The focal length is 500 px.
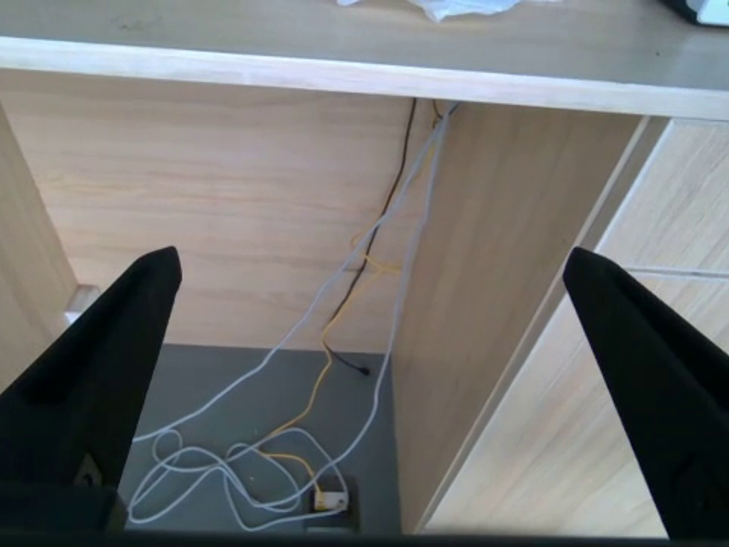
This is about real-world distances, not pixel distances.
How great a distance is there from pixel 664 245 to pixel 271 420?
0.989 m

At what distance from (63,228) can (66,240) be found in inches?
1.36

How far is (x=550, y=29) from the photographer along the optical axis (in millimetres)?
306

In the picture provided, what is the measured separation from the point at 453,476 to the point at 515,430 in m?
0.166

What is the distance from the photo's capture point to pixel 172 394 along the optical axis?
1.231 m

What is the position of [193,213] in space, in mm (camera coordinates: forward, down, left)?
(1024, -123, 352)

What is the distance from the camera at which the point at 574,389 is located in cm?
56.9

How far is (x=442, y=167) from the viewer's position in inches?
34.90

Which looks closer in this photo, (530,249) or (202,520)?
(530,249)

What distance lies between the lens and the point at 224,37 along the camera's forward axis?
244 millimetres

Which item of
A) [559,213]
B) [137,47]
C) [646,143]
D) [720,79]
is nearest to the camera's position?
[137,47]

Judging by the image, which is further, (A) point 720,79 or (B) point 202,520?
(B) point 202,520

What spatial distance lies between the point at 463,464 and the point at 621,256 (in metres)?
0.406

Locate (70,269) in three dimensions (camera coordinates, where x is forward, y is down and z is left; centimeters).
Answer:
(110.0, -0.8, 66.1)

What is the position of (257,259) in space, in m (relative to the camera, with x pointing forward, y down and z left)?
(1.112, -0.031, 0.238)

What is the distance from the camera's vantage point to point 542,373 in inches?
21.76

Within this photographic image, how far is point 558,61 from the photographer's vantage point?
26.7 centimetres

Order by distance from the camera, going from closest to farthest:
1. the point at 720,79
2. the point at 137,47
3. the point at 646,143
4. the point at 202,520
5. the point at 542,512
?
the point at 137,47, the point at 720,79, the point at 646,143, the point at 542,512, the point at 202,520

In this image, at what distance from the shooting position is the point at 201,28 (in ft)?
0.853

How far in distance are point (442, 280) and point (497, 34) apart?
0.592 meters

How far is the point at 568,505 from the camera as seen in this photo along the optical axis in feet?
2.583

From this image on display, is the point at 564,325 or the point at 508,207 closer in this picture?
the point at 564,325

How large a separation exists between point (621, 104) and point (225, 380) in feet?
3.887
